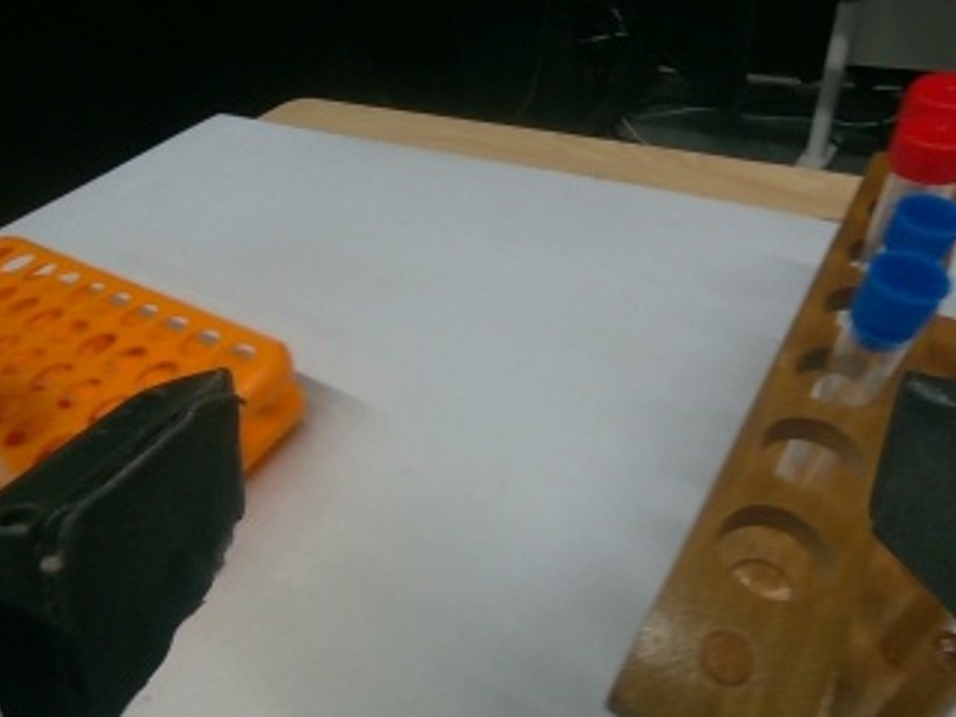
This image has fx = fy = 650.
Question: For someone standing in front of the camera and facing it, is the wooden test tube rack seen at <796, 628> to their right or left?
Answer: Left

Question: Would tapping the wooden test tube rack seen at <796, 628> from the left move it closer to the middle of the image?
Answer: No

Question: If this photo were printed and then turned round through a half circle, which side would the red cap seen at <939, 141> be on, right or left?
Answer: Left

